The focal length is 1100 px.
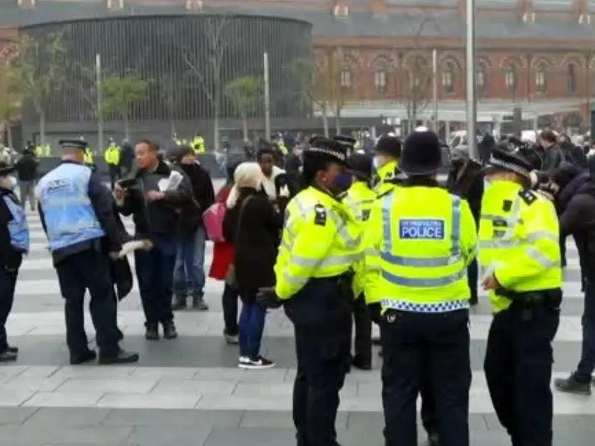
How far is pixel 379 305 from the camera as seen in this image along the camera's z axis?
6069mm

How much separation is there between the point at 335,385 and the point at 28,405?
2.74 m

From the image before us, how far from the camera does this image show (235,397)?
8037 mm

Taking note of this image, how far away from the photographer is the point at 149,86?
63019 mm

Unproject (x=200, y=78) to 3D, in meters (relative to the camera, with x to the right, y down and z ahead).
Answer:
(-5.61, -8.35, 63.57)

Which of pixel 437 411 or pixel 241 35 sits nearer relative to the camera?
pixel 437 411

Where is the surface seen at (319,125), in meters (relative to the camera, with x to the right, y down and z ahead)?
(1.30, -5.67, 63.65)

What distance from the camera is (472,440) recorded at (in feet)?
22.5

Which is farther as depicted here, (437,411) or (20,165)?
(20,165)

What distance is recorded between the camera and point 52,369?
9141 millimetres

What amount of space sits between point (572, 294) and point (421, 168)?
750cm

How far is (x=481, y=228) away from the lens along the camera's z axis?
20.9ft

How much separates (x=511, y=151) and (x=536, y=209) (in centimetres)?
58

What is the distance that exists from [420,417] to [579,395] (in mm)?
1419

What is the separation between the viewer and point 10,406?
25.9ft

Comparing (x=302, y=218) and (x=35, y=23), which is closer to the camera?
(x=302, y=218)

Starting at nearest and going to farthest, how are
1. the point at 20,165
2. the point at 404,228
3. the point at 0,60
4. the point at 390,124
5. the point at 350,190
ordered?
1. the point at 404,228
2. the point at 350,190
3. the point at 20,165
4. the point at 390,124
5. the point at 0,60

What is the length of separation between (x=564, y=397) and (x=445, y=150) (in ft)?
57.7

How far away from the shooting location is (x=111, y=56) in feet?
209

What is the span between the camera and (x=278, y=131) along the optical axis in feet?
199

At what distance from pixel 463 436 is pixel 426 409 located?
1.21m

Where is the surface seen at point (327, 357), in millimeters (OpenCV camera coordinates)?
(166, 750, 6128)

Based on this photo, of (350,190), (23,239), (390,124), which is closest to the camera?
(350,190)
